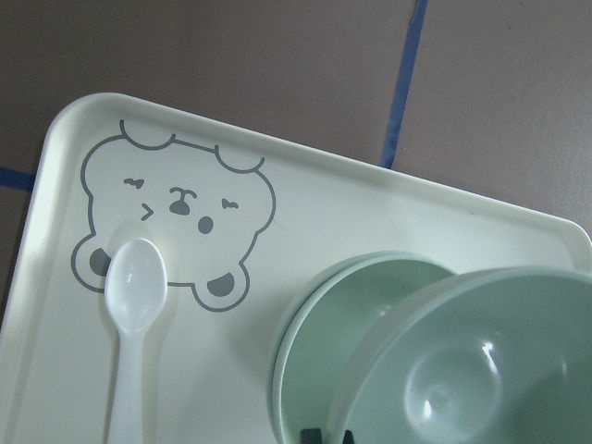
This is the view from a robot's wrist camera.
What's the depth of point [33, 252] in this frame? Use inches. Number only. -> 8.9
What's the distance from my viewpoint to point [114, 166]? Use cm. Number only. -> 24.0
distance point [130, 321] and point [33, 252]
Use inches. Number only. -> 2.4
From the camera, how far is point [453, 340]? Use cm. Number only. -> 19.3
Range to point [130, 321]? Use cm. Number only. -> 23.8
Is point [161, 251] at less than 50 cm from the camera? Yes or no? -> Yes
